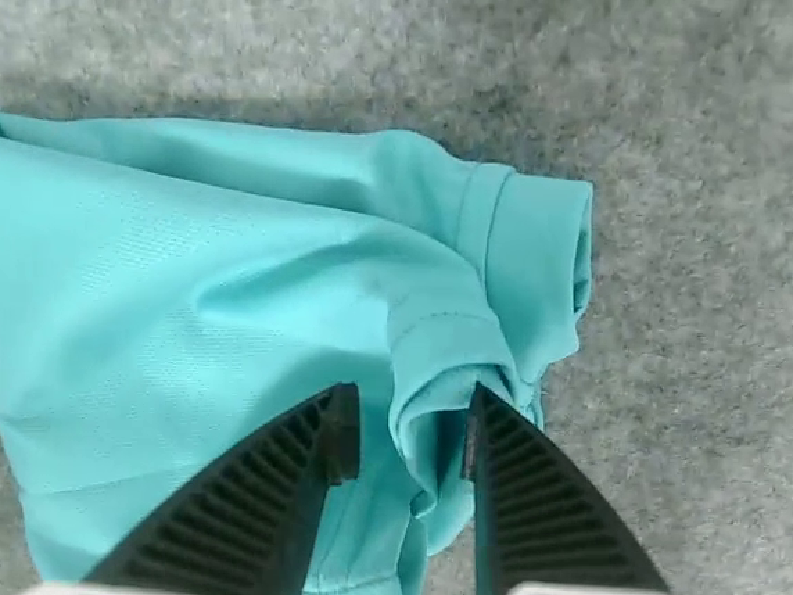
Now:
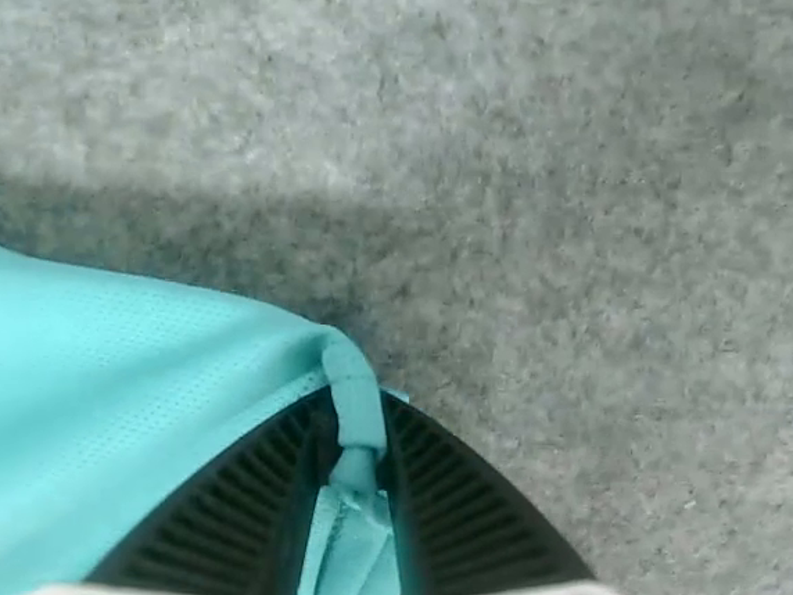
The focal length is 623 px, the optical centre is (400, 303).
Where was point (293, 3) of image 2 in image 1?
out of view
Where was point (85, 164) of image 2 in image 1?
[254, 21]
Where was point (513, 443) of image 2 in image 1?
[697, 186]
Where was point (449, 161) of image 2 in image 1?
out of view
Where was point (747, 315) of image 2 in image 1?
out of view
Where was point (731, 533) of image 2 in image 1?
out of view
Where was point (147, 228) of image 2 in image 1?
[319, 67]
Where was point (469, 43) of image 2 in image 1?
out of view
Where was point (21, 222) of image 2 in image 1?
[214, 93]
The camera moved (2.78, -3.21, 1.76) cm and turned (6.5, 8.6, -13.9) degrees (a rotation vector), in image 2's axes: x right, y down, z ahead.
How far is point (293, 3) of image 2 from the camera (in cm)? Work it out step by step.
Same point in image 1: out of view, so can't triangulate
Depth by eye ≈ 13.8 cm
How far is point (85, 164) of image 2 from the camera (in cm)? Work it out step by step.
Same point in image 1: (254, 21)
Lens distortion: small
With the camera's turn undone = (254, 21) rotated by (-6.5, -8.6, 13.9) degrees = (226, 56)
Disparity in x = 226 − 85 = 141 px
Pixels from centre = 226 − 400 = -174 px
Depth = (focal length × move right − pixels from centre × move ahead) / disparity = (623 × 2.78 − (-174) × 1.76) / 141 = (1731.94 − (-306.24)) / 141 = 2038.18 / 141 = 14.5 cm
